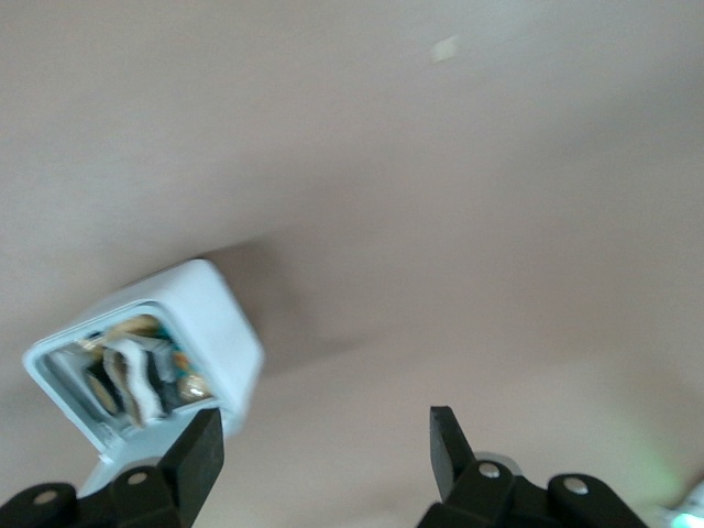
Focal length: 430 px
Please report the distance between the lens and pixel (310, 140). Answer in centimeters. Number only.
41.0

Tell me the distance between the camera and pixel (639, 250). Answer in centimeters. Number only.
44.1

Point to the open bin. Write skip for anything that's not in the picture.
(143, 363)

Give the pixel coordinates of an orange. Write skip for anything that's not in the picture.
skip

